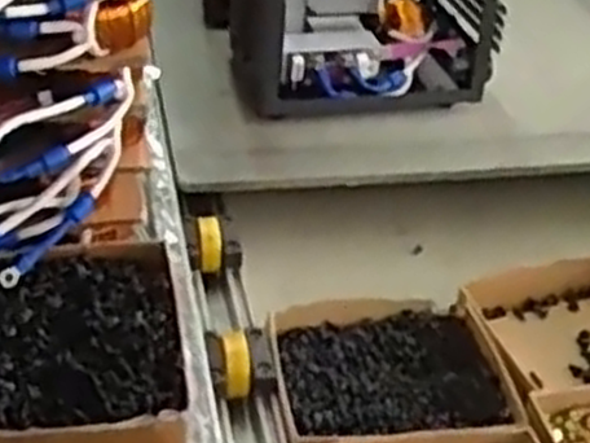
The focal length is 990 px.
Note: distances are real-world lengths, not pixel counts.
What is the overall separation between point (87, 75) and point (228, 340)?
21.9 cm

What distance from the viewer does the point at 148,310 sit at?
0.673 m

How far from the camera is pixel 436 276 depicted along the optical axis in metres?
0.945

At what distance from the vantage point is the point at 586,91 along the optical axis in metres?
1.024

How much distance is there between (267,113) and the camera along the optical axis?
0.964m

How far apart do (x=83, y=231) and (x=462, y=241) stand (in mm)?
380

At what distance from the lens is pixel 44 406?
61.7 centimetres

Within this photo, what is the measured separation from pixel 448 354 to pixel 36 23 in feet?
1.321

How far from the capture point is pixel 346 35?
0.997 meters

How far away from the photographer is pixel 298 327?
81.1 cm

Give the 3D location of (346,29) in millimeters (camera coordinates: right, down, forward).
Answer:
(52, -198, 1012)

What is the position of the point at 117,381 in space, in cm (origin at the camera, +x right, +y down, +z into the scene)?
(-11.0, 9.7, 62.4)

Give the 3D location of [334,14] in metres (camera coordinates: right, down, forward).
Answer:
(0.040, -0.213, 1.008)

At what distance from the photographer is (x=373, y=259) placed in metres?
0.938

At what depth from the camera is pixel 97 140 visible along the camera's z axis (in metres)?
0.682

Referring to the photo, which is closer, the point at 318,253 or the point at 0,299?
the point at 0,299

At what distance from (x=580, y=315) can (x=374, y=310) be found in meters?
0.189

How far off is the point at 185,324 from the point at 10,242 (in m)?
0.140

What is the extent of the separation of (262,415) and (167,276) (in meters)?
0.121
